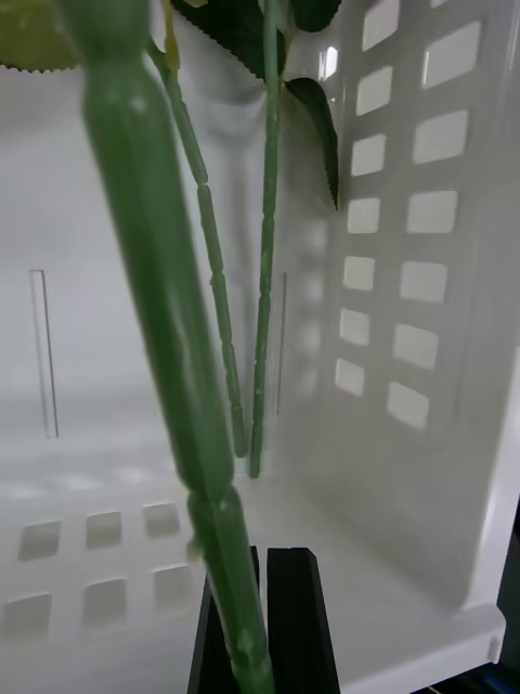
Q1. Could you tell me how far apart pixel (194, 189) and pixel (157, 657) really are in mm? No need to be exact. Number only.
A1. 172

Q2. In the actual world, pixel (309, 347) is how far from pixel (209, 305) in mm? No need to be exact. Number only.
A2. 56

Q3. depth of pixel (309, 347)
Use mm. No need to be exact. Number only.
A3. 214

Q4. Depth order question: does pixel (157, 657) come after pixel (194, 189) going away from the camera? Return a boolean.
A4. False

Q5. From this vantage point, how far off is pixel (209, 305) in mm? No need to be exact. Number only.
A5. 192

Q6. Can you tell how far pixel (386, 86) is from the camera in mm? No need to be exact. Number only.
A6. 165

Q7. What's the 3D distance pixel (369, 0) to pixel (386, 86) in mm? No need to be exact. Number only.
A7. 38

